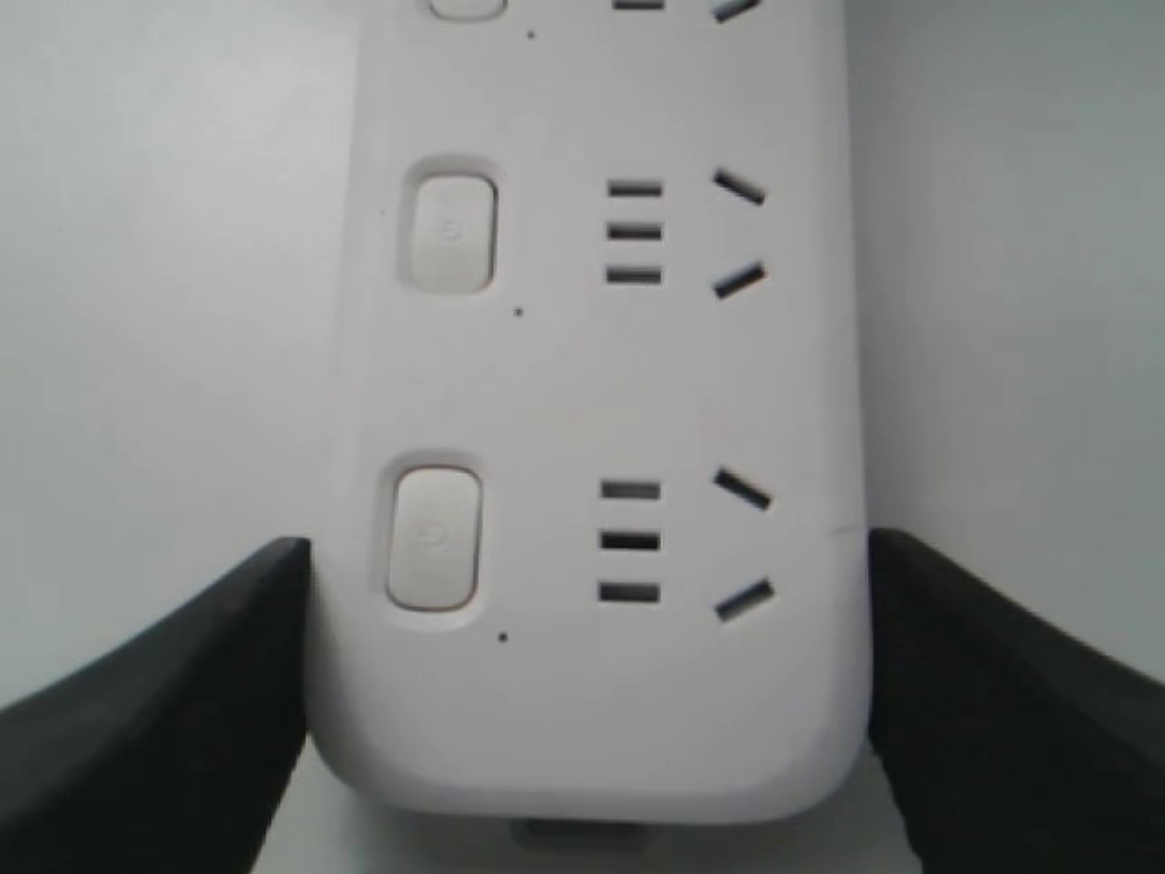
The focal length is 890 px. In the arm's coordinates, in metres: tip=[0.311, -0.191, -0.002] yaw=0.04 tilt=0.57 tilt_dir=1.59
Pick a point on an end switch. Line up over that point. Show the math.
End switch: at (434, 536)
Going straight down, the gripper lands at: (588, 629)
Gap right in the picture ≈ -0.019 m
Gap up in the picture ≈ 0.012 m
Picture right, in the arm's axes = (cos(yaw), sin(yaw)) = (cos(0.04), sin(0.04)) = (0.999, 0.040)
Picture up, in the arm's axes = (-sin(yaw), cos(yaw)) = (-0.040, 0.999)
Move = gap right × picture right + gap up × picture up = -0.019 × (0.999, 0.040) + 0.012 × (-0.040, 0.999) = (-0.019, 0.011) m
Target = tip + move = (0.311, -0.191) + (-0.019, 0.011) = (0.292, -0.180) m
Distance to move = √((-0.019)² + 0.011²) = 0.022 m
Already lined up (within 0.02 m)? 0.022 ≥ 0.02, so no
